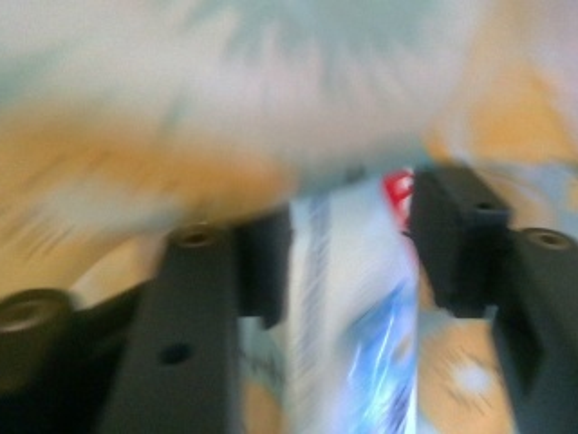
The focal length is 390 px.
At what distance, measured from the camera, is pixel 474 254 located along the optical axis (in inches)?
3.06

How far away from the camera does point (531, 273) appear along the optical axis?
2.51 inches

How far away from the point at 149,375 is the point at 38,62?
13.0cm

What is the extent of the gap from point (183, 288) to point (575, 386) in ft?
0.20

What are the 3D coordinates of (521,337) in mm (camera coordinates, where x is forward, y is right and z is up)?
(67, 42, -22)

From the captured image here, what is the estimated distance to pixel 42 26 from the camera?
0.14 metres

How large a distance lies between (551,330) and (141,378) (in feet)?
0.19

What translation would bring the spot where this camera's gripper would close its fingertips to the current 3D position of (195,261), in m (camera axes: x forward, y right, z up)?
(-0.033, -0.032, -0.013)

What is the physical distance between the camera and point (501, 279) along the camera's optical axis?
0.08 m

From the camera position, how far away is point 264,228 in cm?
8.1

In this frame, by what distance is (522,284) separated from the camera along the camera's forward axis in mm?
66

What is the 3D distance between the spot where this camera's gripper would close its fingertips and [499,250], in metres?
0.04

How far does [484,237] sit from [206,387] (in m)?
0.06

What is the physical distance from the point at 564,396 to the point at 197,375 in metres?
0.05

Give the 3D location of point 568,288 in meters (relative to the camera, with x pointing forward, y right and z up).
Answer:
(0.060, 0.045, -0.012)

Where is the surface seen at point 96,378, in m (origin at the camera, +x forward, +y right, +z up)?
(0.065, -0.031, -0.026)

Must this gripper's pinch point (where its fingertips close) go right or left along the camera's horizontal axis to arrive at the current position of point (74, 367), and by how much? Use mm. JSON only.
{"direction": "left", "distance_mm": 47}

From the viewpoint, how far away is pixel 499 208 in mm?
76

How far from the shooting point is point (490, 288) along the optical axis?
3.16 inches

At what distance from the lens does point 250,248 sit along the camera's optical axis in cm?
8.3

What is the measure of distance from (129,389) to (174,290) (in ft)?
0.06
